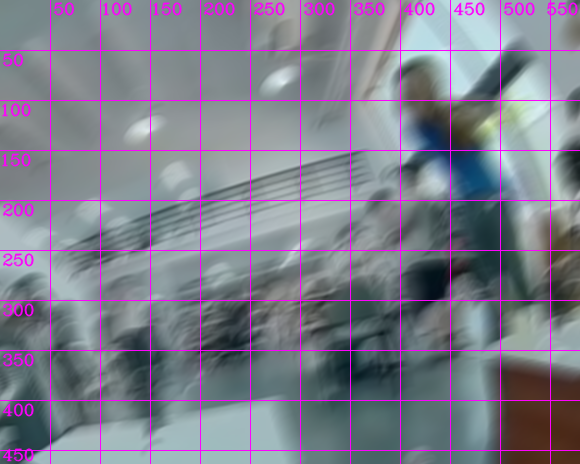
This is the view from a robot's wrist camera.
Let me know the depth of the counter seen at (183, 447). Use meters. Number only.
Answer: 0.52
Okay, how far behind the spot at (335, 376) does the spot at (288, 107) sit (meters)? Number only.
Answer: 5.78
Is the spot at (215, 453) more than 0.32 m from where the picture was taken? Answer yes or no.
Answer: Yes
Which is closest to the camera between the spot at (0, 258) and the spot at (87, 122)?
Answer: spot at (0, 258)
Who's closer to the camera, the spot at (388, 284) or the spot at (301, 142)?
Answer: spot at (388, 284)
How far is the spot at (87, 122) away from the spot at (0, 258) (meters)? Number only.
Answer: 4.75
